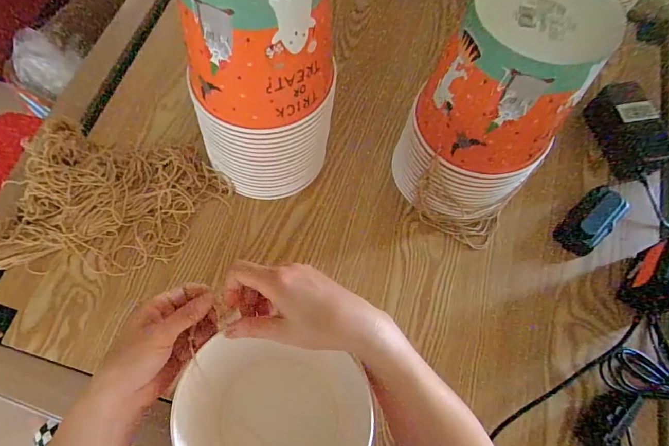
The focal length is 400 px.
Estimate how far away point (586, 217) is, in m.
0.542
